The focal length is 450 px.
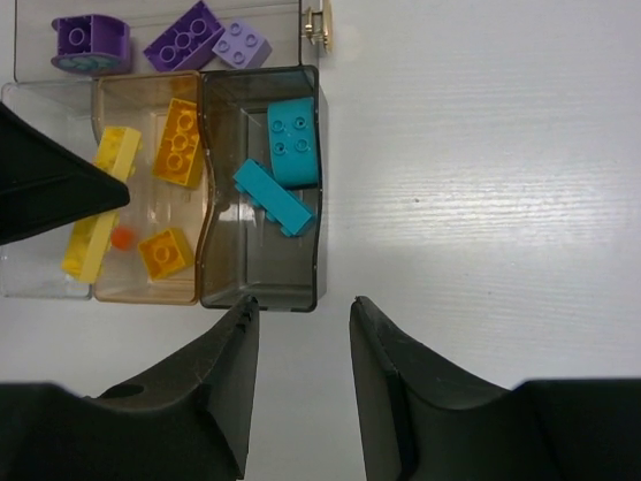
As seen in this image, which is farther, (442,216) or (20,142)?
(442,216)

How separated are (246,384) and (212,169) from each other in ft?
0.740

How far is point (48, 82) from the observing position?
0.325 meters

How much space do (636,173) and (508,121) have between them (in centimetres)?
9.3

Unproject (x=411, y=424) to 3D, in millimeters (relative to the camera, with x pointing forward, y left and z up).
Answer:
(69, -14, -28)

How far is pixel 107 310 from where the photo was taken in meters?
0.381

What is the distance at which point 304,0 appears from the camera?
0.297m

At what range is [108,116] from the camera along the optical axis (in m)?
0.323

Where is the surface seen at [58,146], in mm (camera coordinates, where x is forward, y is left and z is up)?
(224, 133, 48)

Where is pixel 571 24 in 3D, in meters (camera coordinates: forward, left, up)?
(0.321, -0.178, 0.154)

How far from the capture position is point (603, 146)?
0.317m

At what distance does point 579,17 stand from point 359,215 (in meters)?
0.209

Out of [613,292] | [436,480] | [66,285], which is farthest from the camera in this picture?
[66,285]

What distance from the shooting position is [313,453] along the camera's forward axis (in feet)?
1.149

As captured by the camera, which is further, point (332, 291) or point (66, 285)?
point (66, 285)

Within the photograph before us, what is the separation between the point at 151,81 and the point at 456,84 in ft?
0.721

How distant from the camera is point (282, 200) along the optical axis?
0.321 meters

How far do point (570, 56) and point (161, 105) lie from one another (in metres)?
0.310

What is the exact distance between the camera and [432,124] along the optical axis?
1.104ft

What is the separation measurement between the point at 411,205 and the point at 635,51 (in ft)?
0.609

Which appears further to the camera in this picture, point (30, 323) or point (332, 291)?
point (30, 323)

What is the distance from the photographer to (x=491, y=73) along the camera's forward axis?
330 millimetres

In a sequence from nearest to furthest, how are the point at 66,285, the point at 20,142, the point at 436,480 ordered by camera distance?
the point at 436,480 < the point at 20,142 < the point at 66,285
